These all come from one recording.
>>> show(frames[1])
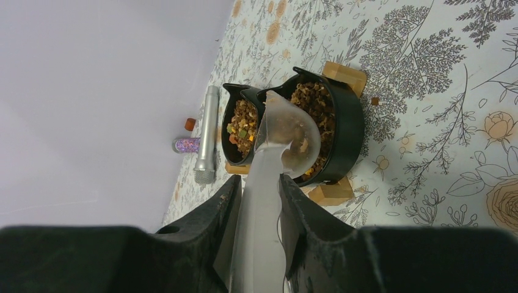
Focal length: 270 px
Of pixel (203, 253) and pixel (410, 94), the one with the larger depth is pixel (410, 94).
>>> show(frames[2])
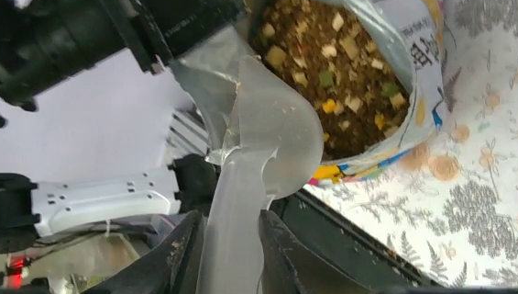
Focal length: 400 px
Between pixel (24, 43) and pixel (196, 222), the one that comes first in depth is pixel (196, 222).
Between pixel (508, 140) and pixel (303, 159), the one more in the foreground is pixel (303, 159).
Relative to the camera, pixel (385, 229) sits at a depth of 491 mm.
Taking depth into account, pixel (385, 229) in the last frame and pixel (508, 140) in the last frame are 167 mm apart.
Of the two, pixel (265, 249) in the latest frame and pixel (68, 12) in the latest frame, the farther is pixel (68, 12) in the latest frame.
